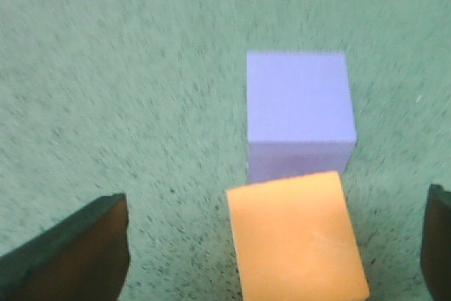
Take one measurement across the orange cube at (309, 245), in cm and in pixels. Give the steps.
True size ≈ 5.7 cm
Edge pixels: (238, 260), (354, 237)
Apparent size = √((354 - 238)² + (260 - 237)²) = 118 px
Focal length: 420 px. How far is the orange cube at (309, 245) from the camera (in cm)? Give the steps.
Distance from the camera = focal length · true size / apparent size = 420 · 5.7 / 118 = 20.3 cm
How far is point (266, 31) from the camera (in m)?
0.35
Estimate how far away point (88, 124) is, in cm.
29.5
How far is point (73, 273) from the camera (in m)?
0.07
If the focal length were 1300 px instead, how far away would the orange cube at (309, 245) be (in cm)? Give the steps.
Distance from the camera = focal length · true size / apparent size = 1300 · 5.7 / 118 = 62.8 cm
